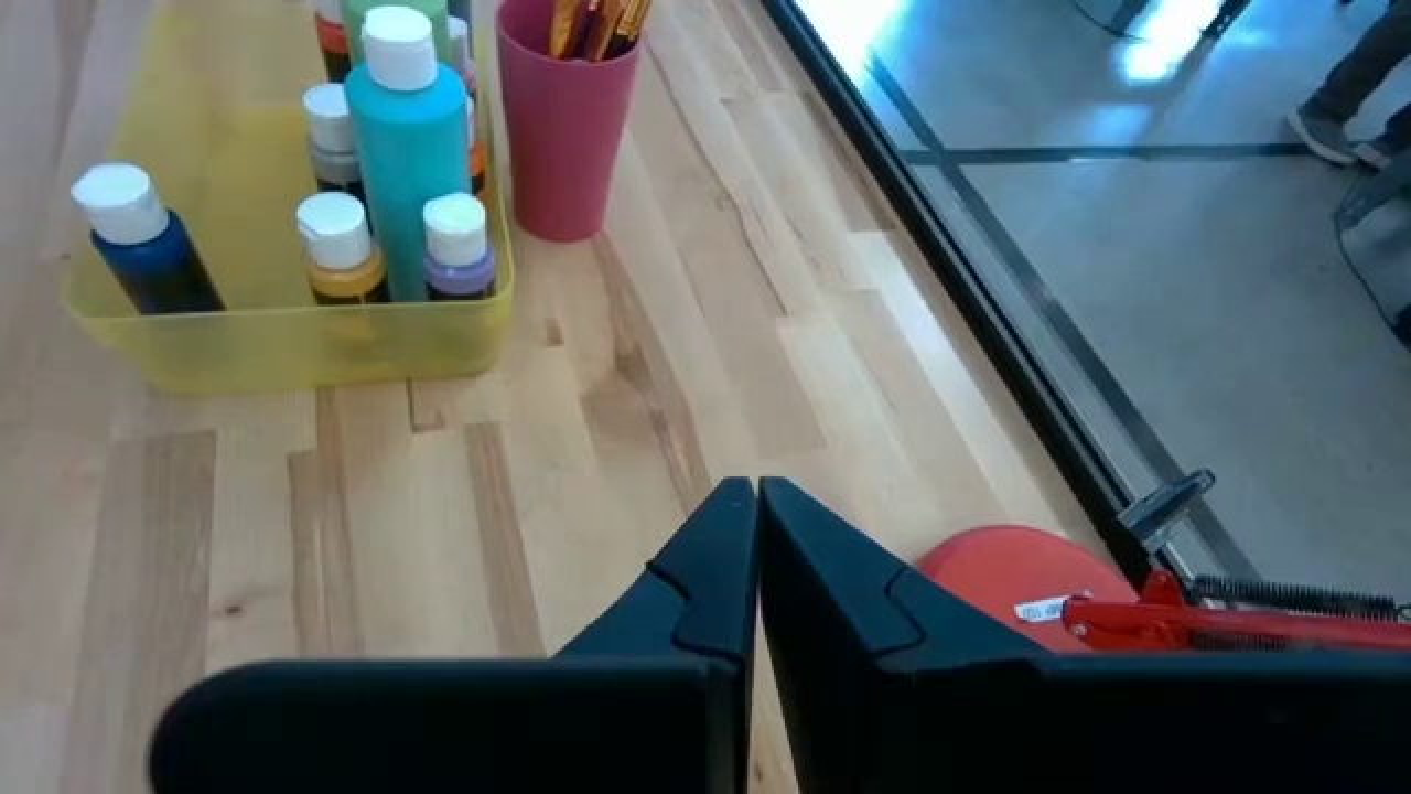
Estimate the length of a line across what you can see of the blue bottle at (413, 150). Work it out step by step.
Actual size ≈ 4.6 cm
Edge pixels: (361, 161), (467, 140)
Size in pixels = √((467 - 361)² + (161 - 140)²) = 108 px
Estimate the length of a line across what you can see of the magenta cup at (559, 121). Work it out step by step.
Actual size ≈ 6.3 cm
Edge pixels: (506, 111), (620, 134)
Size in pixels = √((620 - 506)² + (134 - 111)²) = 116 px
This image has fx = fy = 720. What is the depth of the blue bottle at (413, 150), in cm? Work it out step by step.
Depth = focal length × actual size / size in pixels = 720 × 4.6 / 108 = 30.7 cm
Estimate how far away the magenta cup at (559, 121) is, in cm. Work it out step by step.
Depth = focal length × actual size / size in pixels = 720 × 6.3 / 116 = 39.1 cm
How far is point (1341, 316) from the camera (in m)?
2.09
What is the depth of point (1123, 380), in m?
1.75
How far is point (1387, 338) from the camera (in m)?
2.08
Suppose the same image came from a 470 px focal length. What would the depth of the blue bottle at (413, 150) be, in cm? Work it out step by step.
Depth = focal length × actual size / size in pixels = 470 × 4.6 / 108 = 20.0 cm
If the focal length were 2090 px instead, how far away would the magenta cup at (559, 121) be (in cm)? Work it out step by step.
Depth = focal length × actual size / size in pixels = 2090 × 6.3 / 116 = 113.5 cm
